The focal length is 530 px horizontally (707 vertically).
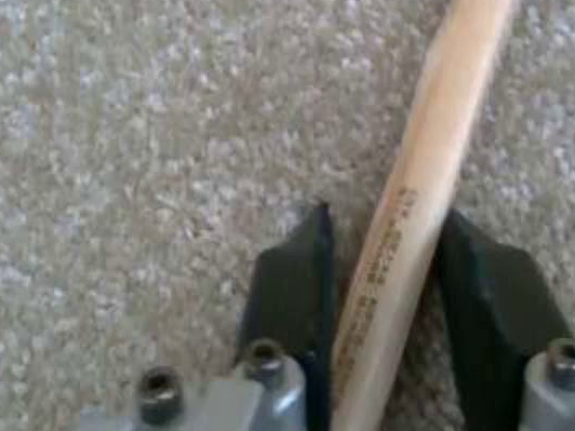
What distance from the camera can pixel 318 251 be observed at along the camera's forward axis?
0.11 meters

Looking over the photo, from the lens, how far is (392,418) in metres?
0.13

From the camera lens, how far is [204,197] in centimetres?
15.4

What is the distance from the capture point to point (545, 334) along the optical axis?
0.08 meters

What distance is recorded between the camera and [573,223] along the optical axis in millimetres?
139

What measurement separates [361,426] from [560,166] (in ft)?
0.28

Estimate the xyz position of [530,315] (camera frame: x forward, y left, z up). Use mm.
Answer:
(86, -42, -13)

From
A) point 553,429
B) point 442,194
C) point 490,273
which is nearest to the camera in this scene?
point 553,429

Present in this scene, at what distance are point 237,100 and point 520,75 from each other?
85 millimetres

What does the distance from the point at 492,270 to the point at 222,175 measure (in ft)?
0.28

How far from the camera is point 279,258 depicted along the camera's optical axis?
105 millimetres

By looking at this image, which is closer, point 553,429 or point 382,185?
point 553,429

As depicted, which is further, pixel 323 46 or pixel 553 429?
pixel 323 46

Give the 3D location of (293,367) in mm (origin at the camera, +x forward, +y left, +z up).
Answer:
(84, -1, -18)

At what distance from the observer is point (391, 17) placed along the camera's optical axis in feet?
0.55

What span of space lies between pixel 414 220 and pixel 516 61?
58 millimetres

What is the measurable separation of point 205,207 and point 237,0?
0.05m

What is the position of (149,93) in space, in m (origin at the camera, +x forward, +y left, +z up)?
(0.166, 0.041, 0.028)

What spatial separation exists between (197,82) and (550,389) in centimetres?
12.4

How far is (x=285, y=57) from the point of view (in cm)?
16.5

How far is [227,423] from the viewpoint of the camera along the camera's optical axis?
0.07m

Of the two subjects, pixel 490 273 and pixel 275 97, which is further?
pixel 275 97

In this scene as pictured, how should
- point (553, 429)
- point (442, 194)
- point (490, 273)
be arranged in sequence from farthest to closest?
point (442, 194) > point (490, 273) > point (553, 429)
